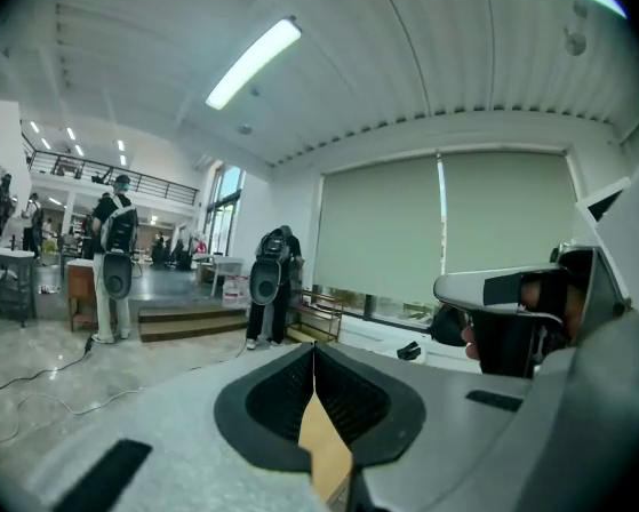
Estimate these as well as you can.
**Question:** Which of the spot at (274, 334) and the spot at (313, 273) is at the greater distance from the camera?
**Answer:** The spot at (313, 273).

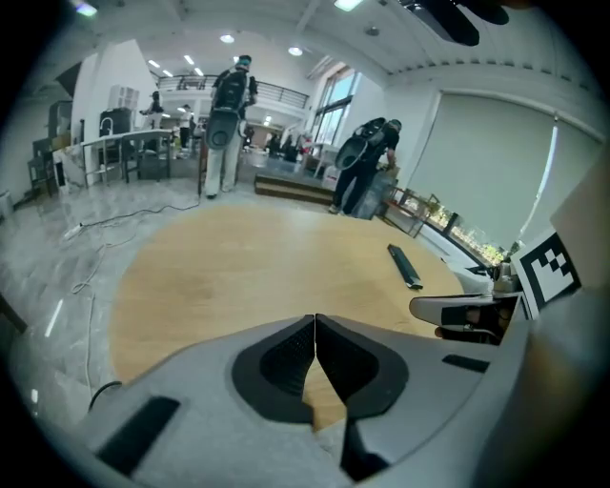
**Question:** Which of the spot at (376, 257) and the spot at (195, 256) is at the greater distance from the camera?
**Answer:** The spot at (376, 257).

